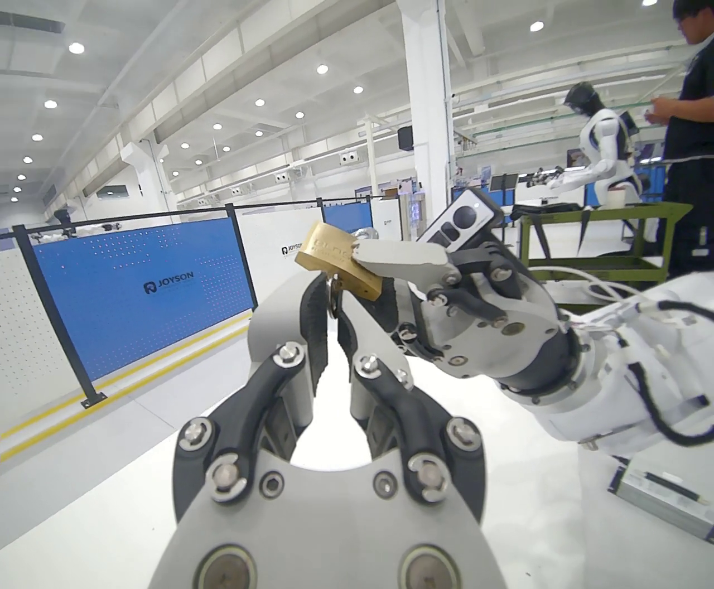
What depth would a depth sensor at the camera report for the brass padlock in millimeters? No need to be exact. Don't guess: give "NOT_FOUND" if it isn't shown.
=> 130
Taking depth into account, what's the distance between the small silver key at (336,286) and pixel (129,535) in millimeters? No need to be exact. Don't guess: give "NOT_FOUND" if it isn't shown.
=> 438
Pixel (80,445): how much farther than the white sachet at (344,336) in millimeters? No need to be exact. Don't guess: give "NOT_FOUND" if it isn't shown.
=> NOT_FOUND
